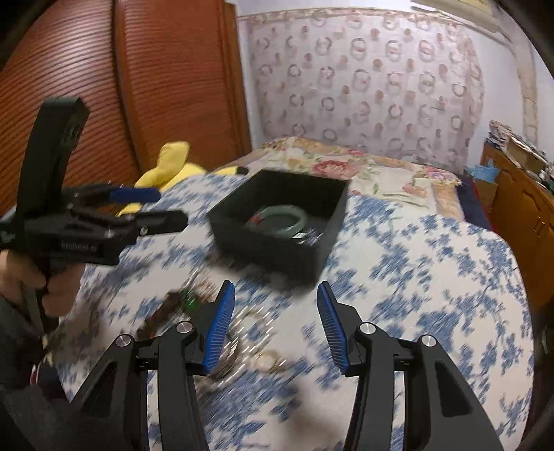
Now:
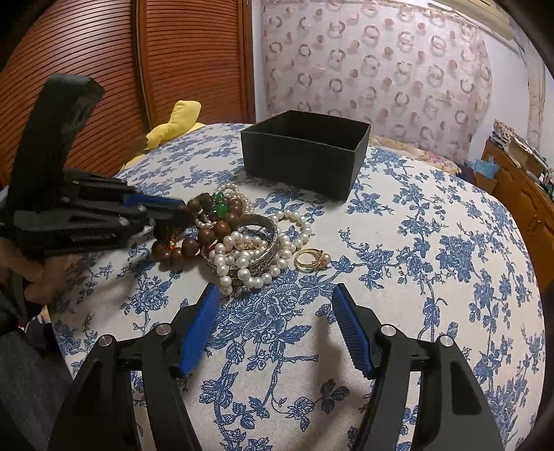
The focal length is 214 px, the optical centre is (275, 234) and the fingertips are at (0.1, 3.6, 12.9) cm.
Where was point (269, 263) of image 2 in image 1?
[230, 368]
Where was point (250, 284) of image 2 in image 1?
[214, 388]
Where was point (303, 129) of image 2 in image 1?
[276, 193]
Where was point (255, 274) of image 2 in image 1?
[218, 377]
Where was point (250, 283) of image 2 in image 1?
[214, 388]
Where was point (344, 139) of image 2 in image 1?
[321, 201]
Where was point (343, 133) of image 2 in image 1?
[318, 195]
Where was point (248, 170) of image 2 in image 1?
[219, 250]
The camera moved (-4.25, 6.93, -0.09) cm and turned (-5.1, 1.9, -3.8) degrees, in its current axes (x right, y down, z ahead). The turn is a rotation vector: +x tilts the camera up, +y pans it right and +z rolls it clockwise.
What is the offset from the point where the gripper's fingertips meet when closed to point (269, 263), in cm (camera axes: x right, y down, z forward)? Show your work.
Match in image 1: (230, 368)
Lens distortion: too large to triangulate
Estimated depth: about 15.1 cm
Right of the camera = (x - centre x) * depth / focal length = (269 - 275) * 15.1 / 214 = -0.4 cm
Down from the camera = (y - centre y) * depth / focal length = (263 - 234) * 15.1 / 214 = 2.0 cm
From the fingertips = (right, down, depth) - fingertips = (-0.4, 2.0, 15.1) - (0.1, 3.6, 12.9) = (-0.5, -1.6, 2.2) cm
Is that point where the fingertips would close? no
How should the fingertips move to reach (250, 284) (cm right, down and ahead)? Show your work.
Match in image 1: (214, 388)
Lens distortion: too large to triangulate
Estimated depth: about 13.3 cm
Right of the camera = (x - centre x) * depth / focal length = (250 - 275) * 13.3 / 214 = -1.6 cm
Down from the camera = (y - centre y) * depth / focal length = (284 - 234) * 13.3 / 214 = 3.1 cm
From the fingertips = (right, down, depth) - fingertips = (-1.6, 3.1, 13.3) - (0.1, 3.6, 12.9) = (-1.7, -0.5, 0.4) cm
Is that point where the fingertips would close? yes
